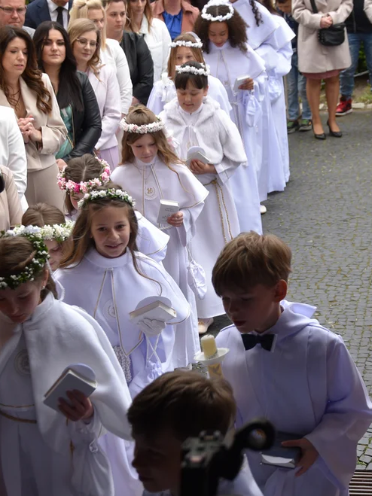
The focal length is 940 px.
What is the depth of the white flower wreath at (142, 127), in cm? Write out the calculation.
Endpoints: (119, 126), (164, 127)
True size ≈ 31.5 cm
Apparent size = sqrt((164 - 119)^2 + (127 - 126)^2) = 45 px
Distance from the camera = focal length * true size / apparent size = 940 * 31.5 / 45 = 658.0 cm
